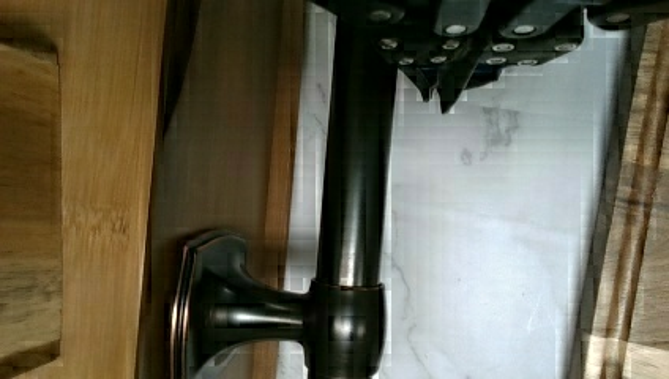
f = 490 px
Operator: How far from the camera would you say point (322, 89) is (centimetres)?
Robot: Approximately 22.2cm.
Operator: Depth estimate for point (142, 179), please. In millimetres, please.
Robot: About 114mm.
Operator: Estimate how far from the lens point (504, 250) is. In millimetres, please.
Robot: I'd say 210mm.
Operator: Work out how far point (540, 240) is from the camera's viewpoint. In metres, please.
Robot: Estimated at 0.208m.
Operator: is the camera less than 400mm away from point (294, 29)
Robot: Yes.
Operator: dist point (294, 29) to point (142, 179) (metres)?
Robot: About 0.120m apart.
